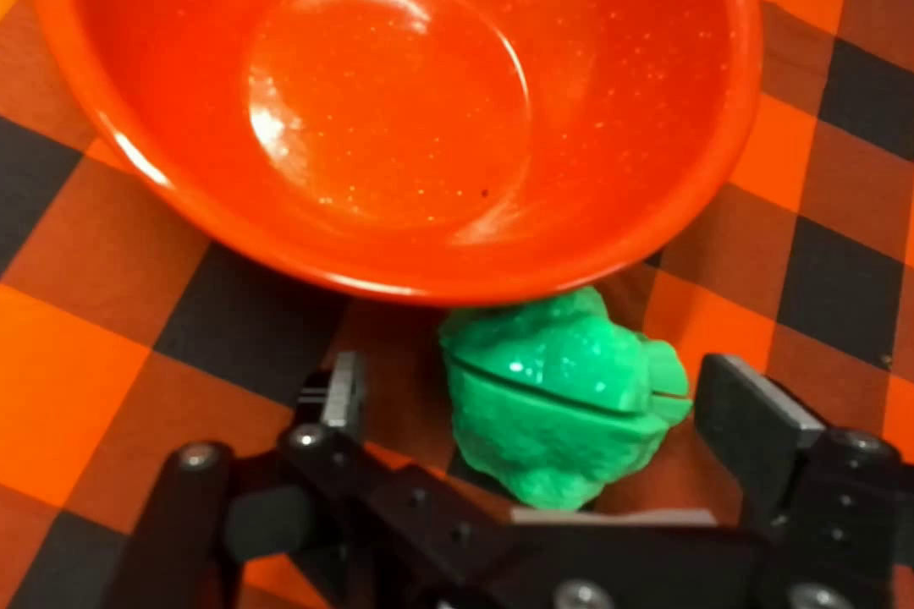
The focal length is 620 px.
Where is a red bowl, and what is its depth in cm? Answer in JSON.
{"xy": [394, 128], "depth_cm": 18.6}
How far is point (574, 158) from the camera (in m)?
0.179
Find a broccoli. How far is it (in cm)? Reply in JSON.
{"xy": [556, 406], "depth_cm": 12.4}
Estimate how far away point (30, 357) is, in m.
0.153
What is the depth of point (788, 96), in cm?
21.9
